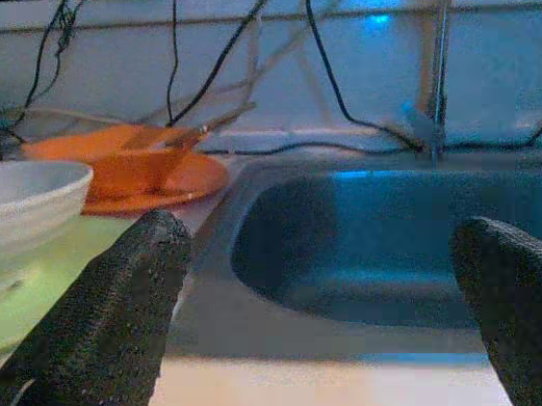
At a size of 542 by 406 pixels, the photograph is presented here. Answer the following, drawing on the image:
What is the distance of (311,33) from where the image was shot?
22.33 inches

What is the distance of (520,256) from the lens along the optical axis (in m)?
0.075

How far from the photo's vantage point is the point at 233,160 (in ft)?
2.008

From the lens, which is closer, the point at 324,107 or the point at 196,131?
the point at 196,131

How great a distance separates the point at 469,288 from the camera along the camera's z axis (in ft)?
0.304

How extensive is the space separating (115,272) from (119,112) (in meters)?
0.629

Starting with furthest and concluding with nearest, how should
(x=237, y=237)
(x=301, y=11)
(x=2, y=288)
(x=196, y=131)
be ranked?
(x=301, y=11) → (x=196, y=131) → (x=237, y=237) → (x=2, y=288)

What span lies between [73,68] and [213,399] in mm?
600

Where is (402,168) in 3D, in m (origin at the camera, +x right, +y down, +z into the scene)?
(0.173, -0.045, 0.550)

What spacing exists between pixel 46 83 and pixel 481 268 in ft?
2.350

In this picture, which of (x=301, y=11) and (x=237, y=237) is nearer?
(x=237, y=237)

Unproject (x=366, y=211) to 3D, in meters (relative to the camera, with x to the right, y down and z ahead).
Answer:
(0.127, 0.011, 0.557)

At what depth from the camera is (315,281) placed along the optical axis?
1.855 feet

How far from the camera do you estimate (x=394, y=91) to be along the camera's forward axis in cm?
58.3

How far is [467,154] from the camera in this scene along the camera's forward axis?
0.589 m

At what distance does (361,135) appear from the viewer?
0.615 meters

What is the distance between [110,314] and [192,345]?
0.169 metres

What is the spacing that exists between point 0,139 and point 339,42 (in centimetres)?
54.4

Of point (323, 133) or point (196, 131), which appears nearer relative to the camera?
point (196, 131)

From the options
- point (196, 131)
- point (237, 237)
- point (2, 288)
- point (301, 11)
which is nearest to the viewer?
point (2, 288)

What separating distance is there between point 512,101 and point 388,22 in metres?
0.211

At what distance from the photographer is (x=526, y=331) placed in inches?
2.84

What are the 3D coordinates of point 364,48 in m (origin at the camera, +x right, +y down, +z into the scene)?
(0.127, -0.211, 0.567)
